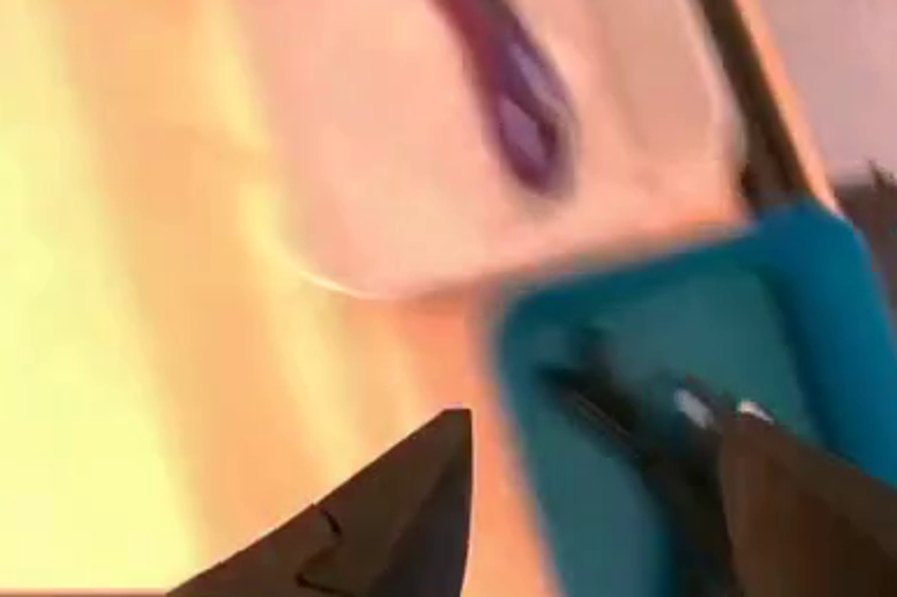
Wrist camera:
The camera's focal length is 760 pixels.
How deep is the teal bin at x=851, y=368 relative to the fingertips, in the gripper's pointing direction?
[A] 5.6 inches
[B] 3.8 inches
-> A
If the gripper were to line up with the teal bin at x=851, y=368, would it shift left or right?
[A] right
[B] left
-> A
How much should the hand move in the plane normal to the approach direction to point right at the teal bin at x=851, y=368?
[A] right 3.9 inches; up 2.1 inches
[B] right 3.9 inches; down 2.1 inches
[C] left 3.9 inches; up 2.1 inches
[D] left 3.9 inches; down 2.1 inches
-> B
